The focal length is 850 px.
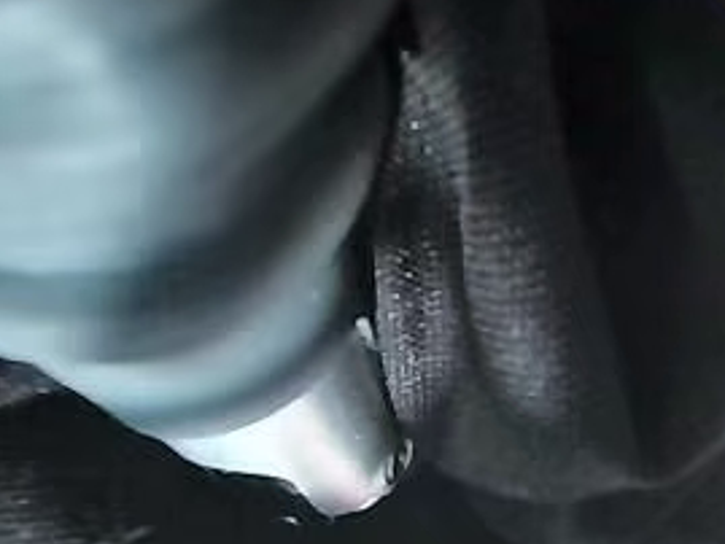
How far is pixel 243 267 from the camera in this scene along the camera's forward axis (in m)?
0.064

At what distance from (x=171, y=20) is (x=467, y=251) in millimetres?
26

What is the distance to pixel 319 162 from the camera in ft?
0.209

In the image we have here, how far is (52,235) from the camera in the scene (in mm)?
61

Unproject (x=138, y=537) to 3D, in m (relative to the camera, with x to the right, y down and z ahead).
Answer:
(-0.019, 0.023, 0.072)

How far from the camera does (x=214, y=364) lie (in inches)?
2.61

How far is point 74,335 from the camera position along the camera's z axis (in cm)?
6.4

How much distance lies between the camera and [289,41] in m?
0.058

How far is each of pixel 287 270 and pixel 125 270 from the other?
0.011 metres

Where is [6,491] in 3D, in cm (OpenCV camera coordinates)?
(-2.9, 1.8, 7.0)

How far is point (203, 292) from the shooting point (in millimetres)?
64

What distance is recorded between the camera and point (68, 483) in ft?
0.233

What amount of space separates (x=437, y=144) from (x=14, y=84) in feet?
0.095

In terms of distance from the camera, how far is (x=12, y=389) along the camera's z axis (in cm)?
7.2

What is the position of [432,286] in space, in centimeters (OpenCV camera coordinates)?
(0.6, 0.1, 6.7)
